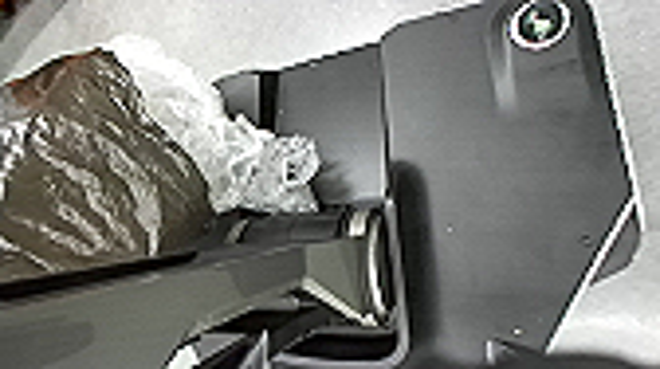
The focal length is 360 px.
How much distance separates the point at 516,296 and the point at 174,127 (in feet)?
1.24

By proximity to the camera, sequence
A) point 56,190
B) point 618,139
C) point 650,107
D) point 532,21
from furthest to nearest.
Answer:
point 650,107 → point 532,21 → point 618,139 → point 56,190

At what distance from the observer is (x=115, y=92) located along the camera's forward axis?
0.33m

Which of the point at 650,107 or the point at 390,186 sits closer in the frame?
the point at 390,186

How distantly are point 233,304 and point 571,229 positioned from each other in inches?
12.65

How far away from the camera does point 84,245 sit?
309 millimetres

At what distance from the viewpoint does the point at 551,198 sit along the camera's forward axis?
0.35m

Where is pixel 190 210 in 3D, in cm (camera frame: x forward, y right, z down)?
(34.8, -13.6, 2.5)

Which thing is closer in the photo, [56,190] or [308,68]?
[56,190]

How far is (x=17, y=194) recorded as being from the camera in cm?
29.1

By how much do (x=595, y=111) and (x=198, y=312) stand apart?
39.7 centimetres

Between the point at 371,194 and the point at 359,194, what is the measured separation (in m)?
0.02

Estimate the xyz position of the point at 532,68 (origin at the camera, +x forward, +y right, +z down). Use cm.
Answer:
(38.0, 21.8, -12.4)

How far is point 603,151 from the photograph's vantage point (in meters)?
0.34

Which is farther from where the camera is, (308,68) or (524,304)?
(308,68)

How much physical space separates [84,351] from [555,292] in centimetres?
37.3

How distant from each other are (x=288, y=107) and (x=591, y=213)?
414 millimetres

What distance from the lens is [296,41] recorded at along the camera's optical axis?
826 mm

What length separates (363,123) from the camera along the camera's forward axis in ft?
1.62

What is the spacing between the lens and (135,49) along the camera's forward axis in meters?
0.39

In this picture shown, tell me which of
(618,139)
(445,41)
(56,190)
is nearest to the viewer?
(56,190)

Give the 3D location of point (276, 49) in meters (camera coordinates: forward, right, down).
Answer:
(0.850, -0.125, -0.325)

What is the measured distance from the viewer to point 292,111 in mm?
557
